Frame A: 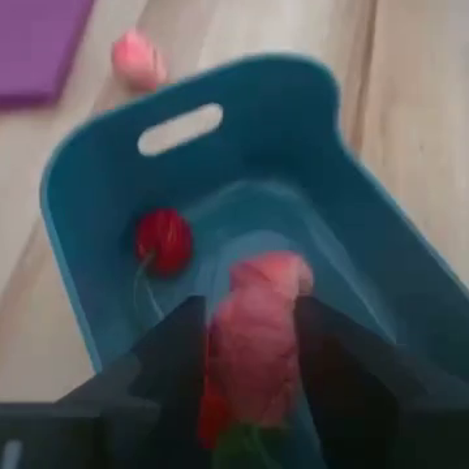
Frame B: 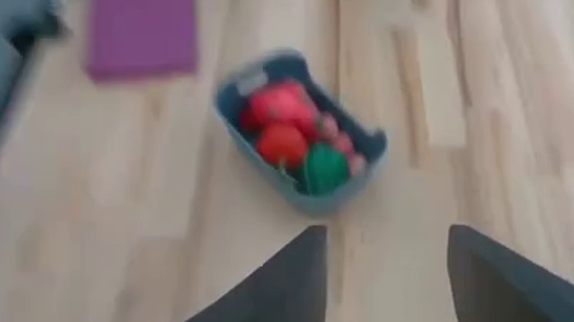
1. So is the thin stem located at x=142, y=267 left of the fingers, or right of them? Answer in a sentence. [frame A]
Compared with the jaws, the thin stem located at x=142, y=267 is off to the left.
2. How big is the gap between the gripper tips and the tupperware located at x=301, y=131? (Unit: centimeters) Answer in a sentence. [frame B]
The gap between the jaw tips and the tupperware located at x=301, y=131 is about 33.1 centimetres.
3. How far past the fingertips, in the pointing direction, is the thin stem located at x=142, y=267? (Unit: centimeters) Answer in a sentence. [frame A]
Counting only the direction the gripper points, the thin stem located at x=142, y=267 is ahead of the jaw tips by 5.8 centimetres.
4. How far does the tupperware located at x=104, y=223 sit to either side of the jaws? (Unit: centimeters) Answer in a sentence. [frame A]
The side-to-side move that centers the gripper on the tupperware located at x=104, y=223 is 5.2 centimetres to the left.
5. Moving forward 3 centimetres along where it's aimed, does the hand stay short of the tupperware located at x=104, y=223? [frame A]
Yes
